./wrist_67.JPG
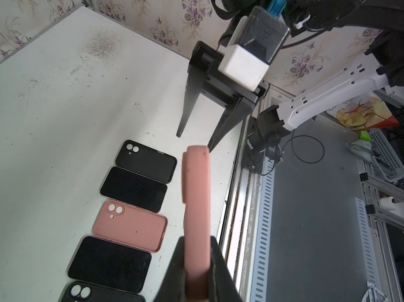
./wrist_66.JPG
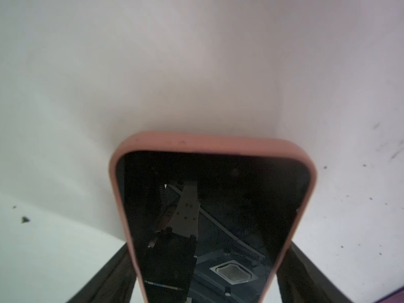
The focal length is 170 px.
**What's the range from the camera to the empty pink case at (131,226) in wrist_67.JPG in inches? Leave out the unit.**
15.3

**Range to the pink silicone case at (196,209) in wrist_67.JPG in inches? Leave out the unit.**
2.9

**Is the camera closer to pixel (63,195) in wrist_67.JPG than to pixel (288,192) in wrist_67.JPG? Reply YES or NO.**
YES

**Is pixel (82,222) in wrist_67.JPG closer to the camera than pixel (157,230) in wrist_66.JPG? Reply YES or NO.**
NO

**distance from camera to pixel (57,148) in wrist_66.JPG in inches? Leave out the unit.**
2.7

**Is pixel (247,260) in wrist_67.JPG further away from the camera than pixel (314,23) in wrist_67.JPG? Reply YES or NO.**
YES

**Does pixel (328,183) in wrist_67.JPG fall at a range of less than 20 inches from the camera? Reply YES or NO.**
NO

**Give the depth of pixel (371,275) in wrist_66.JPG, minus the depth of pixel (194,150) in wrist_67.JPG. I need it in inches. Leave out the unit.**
3.0

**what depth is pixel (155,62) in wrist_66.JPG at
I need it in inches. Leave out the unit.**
2.3

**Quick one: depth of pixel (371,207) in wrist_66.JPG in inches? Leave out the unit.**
4.2

